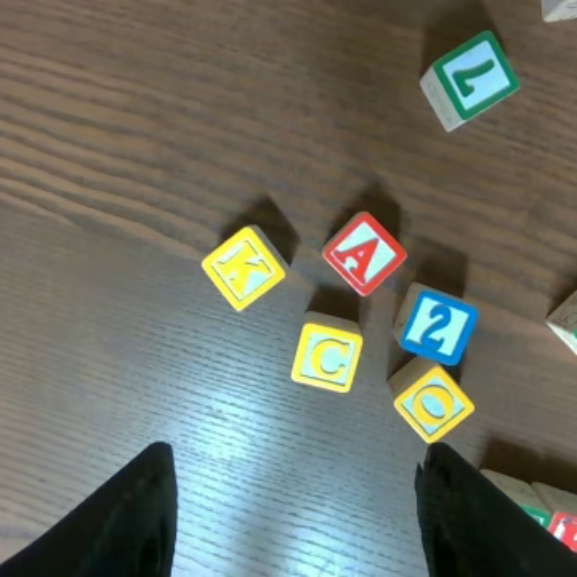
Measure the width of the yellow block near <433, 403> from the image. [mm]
Approx. 37mm.

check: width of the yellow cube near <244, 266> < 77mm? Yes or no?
Yes.

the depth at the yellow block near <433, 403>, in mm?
Approx. 253mm.

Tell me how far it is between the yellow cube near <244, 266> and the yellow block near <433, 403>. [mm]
Approx. 113mm.

